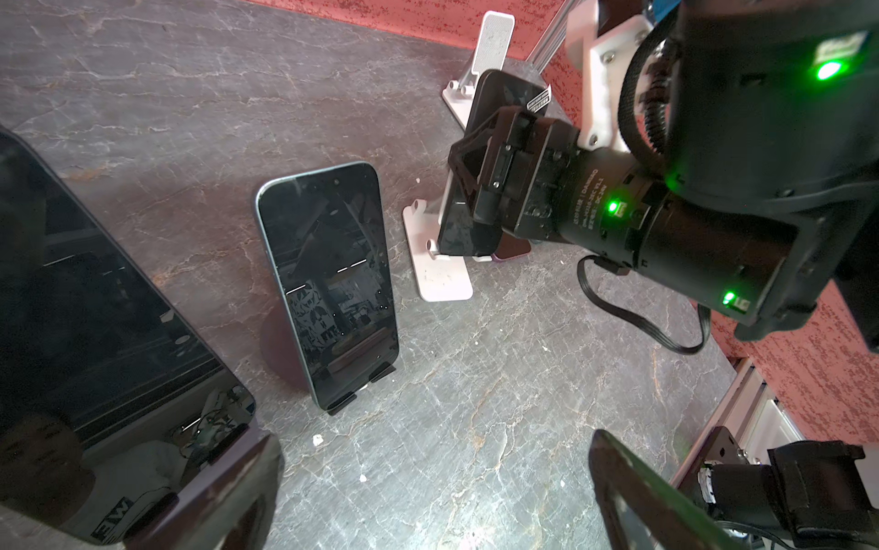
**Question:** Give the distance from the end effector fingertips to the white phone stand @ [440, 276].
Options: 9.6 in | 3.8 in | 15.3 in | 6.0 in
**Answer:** 9.6 in

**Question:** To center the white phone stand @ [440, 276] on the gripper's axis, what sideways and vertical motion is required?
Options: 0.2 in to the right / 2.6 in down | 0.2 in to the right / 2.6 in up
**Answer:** 0.2 in to the right / 2.6 in down

